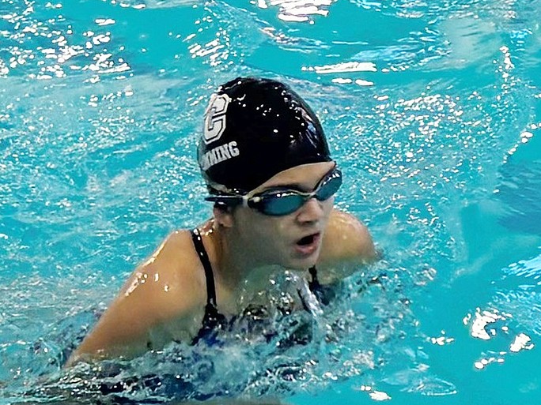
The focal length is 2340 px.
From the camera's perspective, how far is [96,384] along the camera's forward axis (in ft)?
20.5

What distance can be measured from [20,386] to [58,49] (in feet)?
13.5

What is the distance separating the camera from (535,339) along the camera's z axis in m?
7.05

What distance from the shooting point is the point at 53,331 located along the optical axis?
707 cm

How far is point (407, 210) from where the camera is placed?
26.9 ft

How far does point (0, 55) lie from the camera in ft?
34.0

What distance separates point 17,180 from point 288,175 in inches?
118

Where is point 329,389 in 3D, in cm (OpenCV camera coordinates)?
(17, 53, 665)

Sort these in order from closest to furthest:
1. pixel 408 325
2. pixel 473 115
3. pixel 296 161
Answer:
pixel 296 161
pixel 408 325
pixel 473 115

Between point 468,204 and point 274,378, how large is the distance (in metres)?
2.00

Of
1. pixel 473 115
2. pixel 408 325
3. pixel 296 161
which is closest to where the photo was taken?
pixel 296 161

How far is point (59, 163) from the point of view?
8.92m

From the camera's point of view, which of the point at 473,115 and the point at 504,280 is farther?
the point at 473,115

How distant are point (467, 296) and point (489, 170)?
1.30 metres

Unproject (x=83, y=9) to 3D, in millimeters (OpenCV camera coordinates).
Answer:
(-891, -923, 11129)

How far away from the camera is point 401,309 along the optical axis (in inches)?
285

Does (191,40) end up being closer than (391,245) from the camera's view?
No

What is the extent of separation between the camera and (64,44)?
10575 millimetres

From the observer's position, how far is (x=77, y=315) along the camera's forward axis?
719 centimetres

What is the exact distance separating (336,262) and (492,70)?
3312 millimetres

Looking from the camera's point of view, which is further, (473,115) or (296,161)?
(473,115)

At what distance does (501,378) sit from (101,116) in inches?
123

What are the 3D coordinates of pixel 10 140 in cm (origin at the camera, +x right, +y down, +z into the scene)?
(-102, -24, 914)
